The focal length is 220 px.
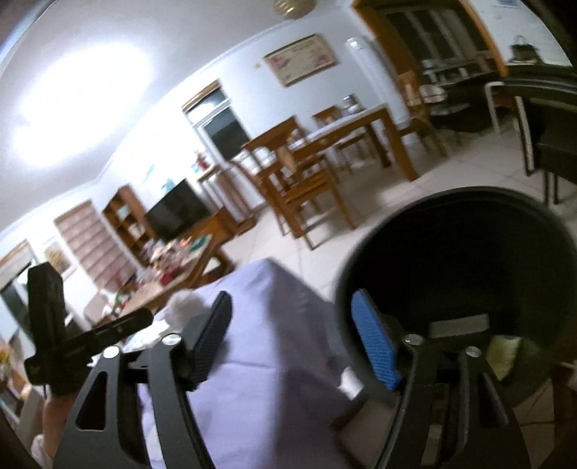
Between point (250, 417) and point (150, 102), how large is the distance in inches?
167.71

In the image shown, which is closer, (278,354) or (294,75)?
(278,354)

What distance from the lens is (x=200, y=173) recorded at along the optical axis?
3474mm

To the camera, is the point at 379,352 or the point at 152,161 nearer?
the point at 379,352

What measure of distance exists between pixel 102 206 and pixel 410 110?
18.348 feet

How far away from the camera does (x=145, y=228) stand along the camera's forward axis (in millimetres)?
3531

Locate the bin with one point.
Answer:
(458,274)

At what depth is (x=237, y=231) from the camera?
348.5cm

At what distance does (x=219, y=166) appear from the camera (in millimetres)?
3193

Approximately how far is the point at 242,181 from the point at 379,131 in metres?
2.272

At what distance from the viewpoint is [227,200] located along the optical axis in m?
3.567

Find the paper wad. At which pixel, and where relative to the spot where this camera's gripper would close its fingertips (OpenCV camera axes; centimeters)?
[186, 307], offset (-17.4, 7.4, 20.5)

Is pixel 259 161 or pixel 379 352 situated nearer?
pixel 379 352

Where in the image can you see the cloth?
(260, 361)

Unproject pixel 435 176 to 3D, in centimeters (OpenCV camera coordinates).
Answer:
(139.6, -61.7, 174.5)

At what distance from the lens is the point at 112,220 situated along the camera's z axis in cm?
341.1

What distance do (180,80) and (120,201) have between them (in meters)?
2.512

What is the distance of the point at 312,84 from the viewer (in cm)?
294.9

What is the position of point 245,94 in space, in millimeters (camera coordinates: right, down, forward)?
(-719, -2394, 3015)

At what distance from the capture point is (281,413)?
5.94 inches
